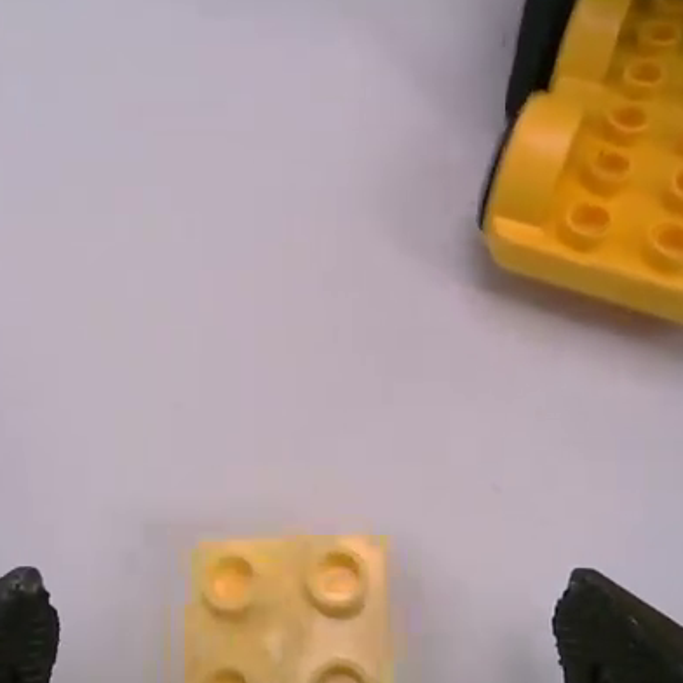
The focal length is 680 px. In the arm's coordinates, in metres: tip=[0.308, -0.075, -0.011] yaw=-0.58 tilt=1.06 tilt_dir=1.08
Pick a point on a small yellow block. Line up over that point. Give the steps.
Small yellow block: pixel (291, 654)
Spot straight below the gripper: (300, 607)
Gap right in the picture ≈ -0.001 m
Gap up in the picture ≈ -0.006 m
Picture right, in the arm's axes = (cos(yaw), sin(yaw)) = (cos(-0.58), sin(-0.58)) = (0.836, -0.548)
Picture up, in the arm's axes = (-sin(yaw), cos(yaw)) = (0.548, 0.836)
Move = gap right · picture right + gap up · picture up = -0.001 · (0.836, -0.548) + (-0.006) · (0.548, 0.836) = (-0.004, -0.004) m
Goal = tip + move = (0.308, -0.075) + (-0.004, -0.004) = (0.304, -0.079) m
Distance to move = √((-0.004)² + (-0.004)²) = 0.006 m
Already lined up (within 0.02 m)? 0.006 < 0.02, so yes
